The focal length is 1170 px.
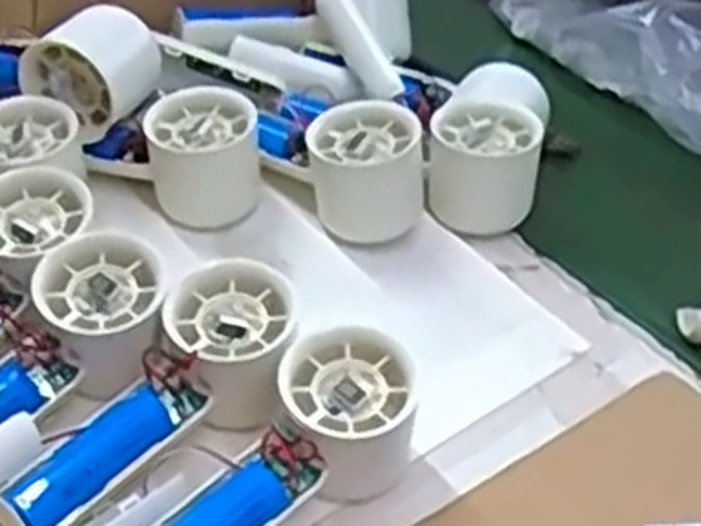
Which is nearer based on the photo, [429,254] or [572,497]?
[572,497]

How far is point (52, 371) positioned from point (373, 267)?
0.18 meters

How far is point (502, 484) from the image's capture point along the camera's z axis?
0.51m

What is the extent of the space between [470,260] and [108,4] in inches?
9.14

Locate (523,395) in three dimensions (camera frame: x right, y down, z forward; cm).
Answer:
(8.0, 6.2, 55.2)

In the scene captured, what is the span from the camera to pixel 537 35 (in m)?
0.79

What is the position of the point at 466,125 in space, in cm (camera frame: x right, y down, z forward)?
(6.1, -7.2, 61.8)

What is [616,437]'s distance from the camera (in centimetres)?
53.3

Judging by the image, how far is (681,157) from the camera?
728 millimetres

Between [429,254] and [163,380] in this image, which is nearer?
[163,380]

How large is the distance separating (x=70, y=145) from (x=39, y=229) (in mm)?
68

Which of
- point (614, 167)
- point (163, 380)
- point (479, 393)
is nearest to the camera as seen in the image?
point (163, 380)

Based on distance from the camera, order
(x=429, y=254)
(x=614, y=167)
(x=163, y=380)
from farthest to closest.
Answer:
(x=614, y=167)
(x=429, y=254)
(x=163, y=380)

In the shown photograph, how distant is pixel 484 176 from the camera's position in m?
0.61

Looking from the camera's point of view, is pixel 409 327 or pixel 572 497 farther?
pixel 409 327

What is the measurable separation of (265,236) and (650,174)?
247 millimetres

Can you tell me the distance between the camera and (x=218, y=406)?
0.50 metres

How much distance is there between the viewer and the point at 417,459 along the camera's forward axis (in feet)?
1.70

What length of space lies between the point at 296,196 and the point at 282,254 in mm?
43

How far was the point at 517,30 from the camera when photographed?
800 millimetres

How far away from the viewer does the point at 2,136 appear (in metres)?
0.58

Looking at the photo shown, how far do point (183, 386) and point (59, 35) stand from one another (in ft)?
0.69

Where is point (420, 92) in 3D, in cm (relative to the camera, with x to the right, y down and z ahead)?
(4.0, -9.7, 66.7)
